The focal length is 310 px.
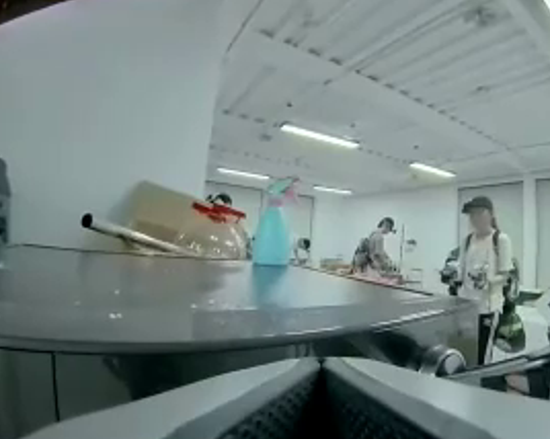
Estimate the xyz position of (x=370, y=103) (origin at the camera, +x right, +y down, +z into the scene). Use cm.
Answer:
(108.6, -135.6, 333.4)

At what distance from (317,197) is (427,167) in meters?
1.956

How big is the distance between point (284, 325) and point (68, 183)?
5.059 ft

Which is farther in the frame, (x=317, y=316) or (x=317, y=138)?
(x=317, y=138)

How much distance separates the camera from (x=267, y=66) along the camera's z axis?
291.5cm

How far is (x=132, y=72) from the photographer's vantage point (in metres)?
1.487

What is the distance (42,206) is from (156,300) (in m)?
1.447

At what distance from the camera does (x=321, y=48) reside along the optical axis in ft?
8.299

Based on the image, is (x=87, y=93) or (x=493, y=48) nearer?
(x=87, y=93)

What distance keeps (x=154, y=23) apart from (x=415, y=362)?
6.269 feet

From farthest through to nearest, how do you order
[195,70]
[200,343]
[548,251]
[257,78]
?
[548,251], [257,78], [195,70], [200,343]

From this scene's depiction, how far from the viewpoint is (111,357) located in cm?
14.5

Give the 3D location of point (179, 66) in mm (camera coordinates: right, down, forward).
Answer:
(-557, -856, 1636)

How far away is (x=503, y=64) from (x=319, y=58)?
5.679 feet

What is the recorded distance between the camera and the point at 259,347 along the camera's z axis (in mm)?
177

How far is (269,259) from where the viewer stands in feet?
2.107

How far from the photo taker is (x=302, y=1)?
195.3cm

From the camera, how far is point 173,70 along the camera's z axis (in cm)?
162.0

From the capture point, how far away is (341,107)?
141.91 inches

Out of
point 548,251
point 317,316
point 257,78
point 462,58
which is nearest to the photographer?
point 317,316

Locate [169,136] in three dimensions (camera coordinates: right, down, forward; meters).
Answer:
(-0.584, -0.449, 1.650)

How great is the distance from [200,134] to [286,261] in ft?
4.396

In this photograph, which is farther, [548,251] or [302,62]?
[548,251]
